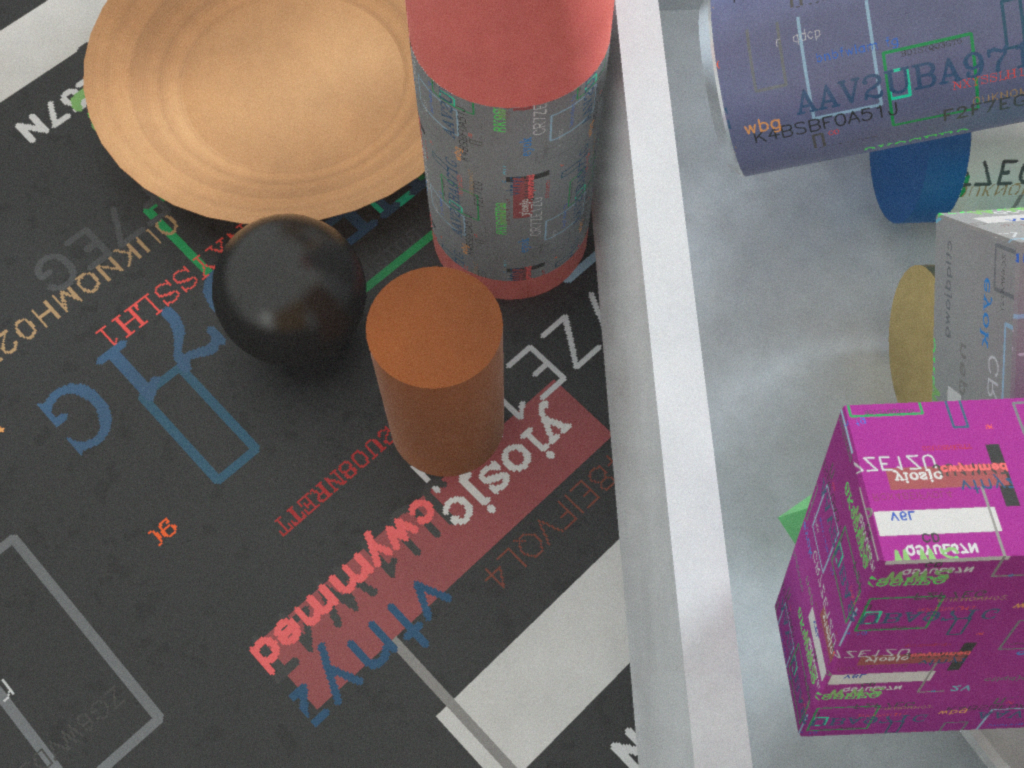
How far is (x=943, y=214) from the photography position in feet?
1.13

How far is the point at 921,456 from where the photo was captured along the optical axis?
0.789ft

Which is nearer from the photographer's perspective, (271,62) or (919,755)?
(919,755)

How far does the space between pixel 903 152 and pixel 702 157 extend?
8.2 cm

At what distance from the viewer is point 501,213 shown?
0.40m

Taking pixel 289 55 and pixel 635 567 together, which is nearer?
pixel 635 567

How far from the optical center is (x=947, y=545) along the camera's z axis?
0.746 feet

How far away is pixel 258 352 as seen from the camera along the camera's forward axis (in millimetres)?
415

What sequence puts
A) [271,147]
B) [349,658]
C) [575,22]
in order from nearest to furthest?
[575,22] < [349,658] < [271,147]

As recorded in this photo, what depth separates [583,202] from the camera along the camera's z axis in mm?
422

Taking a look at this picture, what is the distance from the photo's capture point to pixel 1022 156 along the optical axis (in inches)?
16.44

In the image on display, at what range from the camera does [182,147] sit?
0.48m

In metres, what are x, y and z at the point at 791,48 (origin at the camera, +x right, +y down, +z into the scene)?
(0.090, -0.108, 0.369)

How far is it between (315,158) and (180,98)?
0.222 feet

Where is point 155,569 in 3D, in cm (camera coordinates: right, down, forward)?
(-12.9, 6.7, 41.3)

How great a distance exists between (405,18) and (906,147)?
0.727ft

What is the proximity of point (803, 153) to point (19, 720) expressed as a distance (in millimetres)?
330
